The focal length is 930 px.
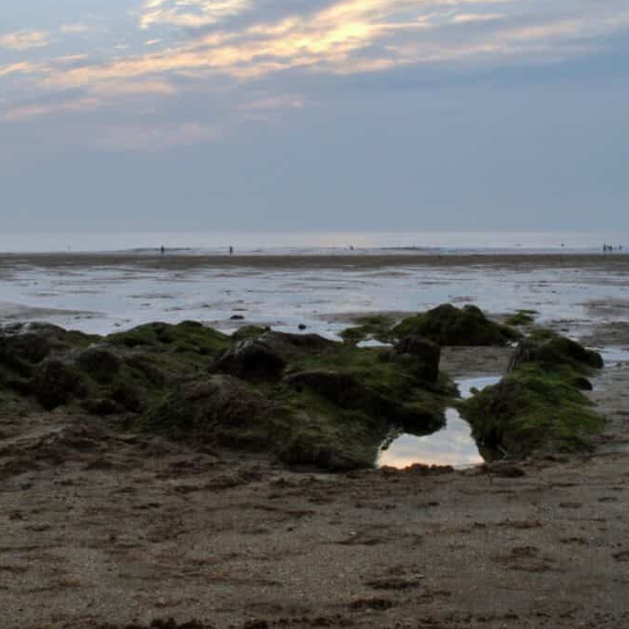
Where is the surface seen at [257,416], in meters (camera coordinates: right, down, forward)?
(-0.71, 1.29, 11.80)

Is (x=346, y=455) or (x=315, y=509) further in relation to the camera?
(x=346, y=455)

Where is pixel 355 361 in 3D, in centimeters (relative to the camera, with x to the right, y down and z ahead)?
(69, 79, 1565)

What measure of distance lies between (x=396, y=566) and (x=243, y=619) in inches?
56.6

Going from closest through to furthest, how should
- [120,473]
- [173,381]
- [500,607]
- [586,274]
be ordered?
[500,607] < [120,473] < [173,381] < [586,274]

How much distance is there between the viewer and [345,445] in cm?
1160

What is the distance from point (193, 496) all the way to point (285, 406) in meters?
3.23

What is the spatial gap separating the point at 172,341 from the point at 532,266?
50.1 meters

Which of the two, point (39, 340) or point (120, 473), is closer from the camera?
point (120, 473)

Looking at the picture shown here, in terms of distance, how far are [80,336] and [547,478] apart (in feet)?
34.0

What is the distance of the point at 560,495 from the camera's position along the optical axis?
29.1 feet

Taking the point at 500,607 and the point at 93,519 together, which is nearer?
the point at 500,607

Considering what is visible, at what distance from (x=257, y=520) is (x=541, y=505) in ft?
8.41

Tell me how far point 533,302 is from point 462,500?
26394 mm

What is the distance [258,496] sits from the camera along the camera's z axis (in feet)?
30.0

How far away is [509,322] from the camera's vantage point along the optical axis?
2624cm

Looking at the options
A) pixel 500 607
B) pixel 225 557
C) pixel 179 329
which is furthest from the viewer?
pixel 179 329

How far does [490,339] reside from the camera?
73.6 feet

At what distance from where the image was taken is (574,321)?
89.2ft

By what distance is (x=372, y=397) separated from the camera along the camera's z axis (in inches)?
530

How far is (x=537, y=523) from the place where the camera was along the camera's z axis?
308 inches

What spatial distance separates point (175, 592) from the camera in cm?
628

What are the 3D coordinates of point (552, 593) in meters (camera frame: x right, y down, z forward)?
(1.56, 1.82, 6.17)
